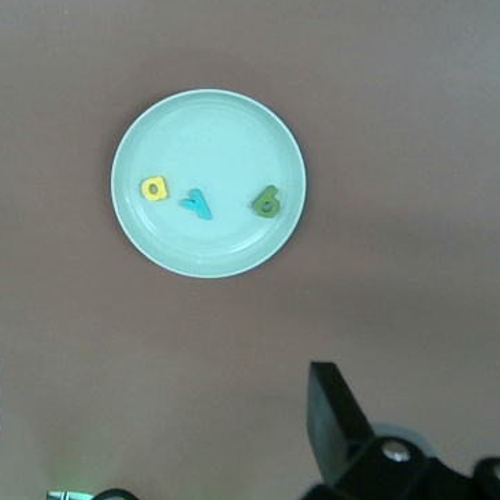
Question: Ignore everything else; how wide is the blue plate at pixel (x=218, y=147)? I need it in meters. Return JSON.
Answer: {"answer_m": 0.20}

